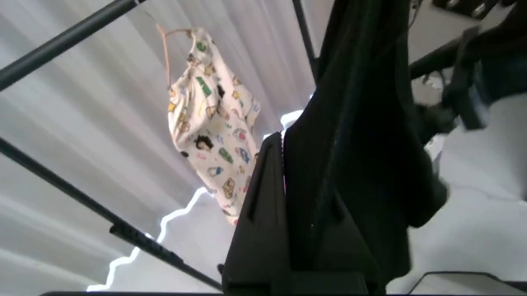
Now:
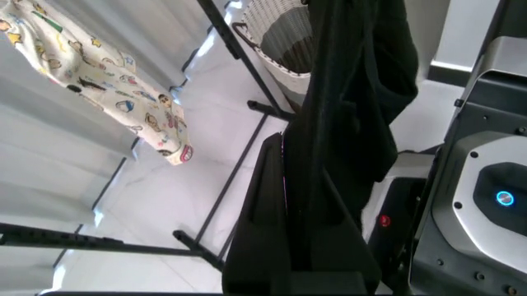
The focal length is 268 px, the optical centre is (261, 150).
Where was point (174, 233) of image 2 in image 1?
[218, 265]
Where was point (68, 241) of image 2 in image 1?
[150, 246]
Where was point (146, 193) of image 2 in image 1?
[205, 218]
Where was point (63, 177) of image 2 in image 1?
[147, 181]
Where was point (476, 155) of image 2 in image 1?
out of view
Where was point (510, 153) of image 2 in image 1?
out of view
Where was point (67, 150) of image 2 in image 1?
[158, 161]
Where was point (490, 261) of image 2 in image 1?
out of view
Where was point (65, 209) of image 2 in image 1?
[137, 208]
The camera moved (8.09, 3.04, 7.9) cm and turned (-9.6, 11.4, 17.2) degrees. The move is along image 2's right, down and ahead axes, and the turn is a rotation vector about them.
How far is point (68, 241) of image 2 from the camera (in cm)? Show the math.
Same point in image 1: (150, 246)
Lens distortion: small
With the camera's turn undone = (150, 246) rotated by (9.6, -11.4, -17.2) degrees = (120, 242)
Disparity in x = 120 - 68 = 52 px
Pixels from centre = 120 - 261 = -141 px
Depth = (focal length × move right - pixels from centre × move ahead) / disparity = (268 × 8.09 - (-141) × 7.9) / 52 = (2168.12 - (-1113.9)) / 52 = 3282.02 / 52 = 63.1 cm
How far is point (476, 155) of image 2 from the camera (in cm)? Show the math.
Same point in image 1: out of view, so can't triangulate
Depth ≈ 28.5 cm
